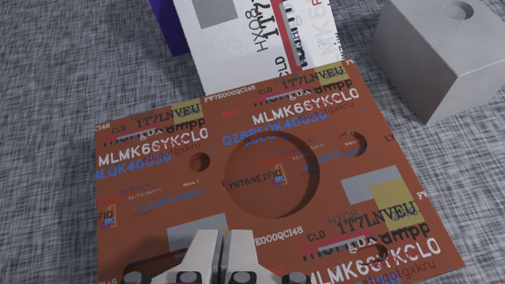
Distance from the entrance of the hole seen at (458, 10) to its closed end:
0.4 centimetres
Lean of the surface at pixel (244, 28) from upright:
51 deg
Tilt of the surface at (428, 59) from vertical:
0 deg
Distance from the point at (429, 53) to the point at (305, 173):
10.7 centimetres
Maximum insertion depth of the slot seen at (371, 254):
0.4 centimetres
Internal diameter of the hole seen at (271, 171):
4.7 centimetres
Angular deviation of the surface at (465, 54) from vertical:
90 deg
